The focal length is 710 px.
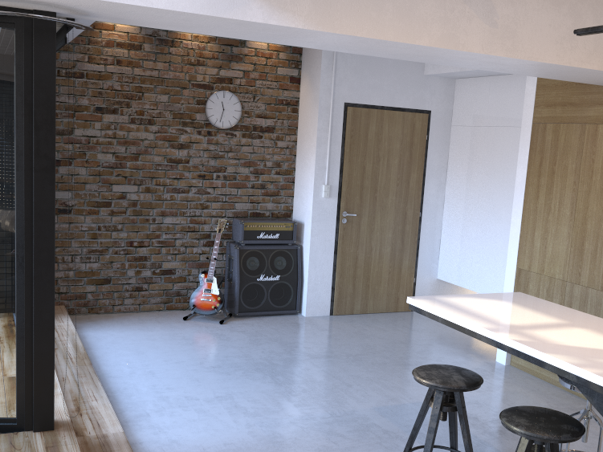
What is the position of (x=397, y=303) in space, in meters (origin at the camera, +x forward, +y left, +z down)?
(7.50, -1.01, 0.83)

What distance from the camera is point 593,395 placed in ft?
10.5

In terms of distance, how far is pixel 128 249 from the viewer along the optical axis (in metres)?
6.75

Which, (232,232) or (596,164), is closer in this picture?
(596,164)

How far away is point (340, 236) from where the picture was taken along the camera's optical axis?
7118 millimetres

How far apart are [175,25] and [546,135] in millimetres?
3174

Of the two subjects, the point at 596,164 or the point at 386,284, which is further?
the point at 386,284

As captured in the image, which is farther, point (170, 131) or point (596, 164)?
point (170, 131)

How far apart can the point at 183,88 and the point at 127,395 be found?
317cm

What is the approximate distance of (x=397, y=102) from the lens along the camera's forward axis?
719cm

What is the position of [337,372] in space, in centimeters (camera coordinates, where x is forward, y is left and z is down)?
(543, -28, 112)

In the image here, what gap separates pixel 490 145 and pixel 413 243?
131cm

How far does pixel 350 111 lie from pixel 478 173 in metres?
1.42

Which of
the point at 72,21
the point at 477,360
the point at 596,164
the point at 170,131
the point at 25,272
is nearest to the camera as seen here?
the point at 72,21

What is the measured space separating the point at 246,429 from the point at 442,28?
8.33ft

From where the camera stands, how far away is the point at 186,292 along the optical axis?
7043 mm

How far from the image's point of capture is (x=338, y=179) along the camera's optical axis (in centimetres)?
704

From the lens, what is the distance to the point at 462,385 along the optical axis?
11.1 ft

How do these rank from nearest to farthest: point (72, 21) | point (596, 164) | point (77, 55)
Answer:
1. point (72, 21)
2. point (596, 164)
3. point (77, 55)

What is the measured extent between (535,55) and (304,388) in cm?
268

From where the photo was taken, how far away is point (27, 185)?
3451mm

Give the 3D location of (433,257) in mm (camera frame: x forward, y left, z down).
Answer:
(7630, -1428, 338)

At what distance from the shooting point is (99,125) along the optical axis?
651cm
